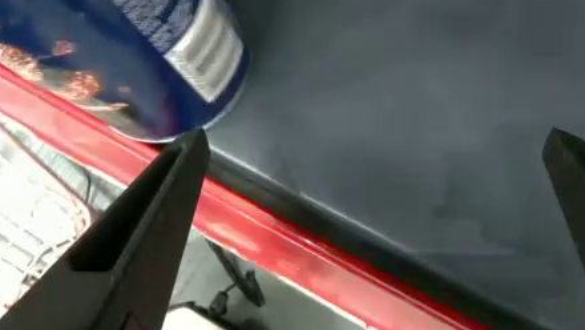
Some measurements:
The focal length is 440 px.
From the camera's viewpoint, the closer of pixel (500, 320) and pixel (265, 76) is pixel (500, 320).
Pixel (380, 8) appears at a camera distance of 6.9 inches.
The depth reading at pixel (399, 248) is 5.7 inches.
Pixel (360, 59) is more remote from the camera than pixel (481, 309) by 1.1 inches.
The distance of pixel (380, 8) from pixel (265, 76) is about 2.2 inches.
